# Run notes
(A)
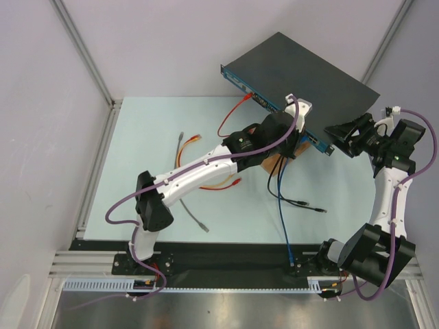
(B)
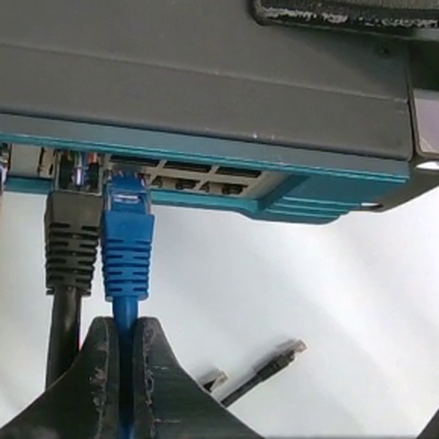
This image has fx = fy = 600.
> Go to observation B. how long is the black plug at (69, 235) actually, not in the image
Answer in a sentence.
I'd put the black plug at (69, 235) at 2.2 centimetres.
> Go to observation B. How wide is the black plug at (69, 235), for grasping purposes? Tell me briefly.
Looks like 1.3 centimetres.
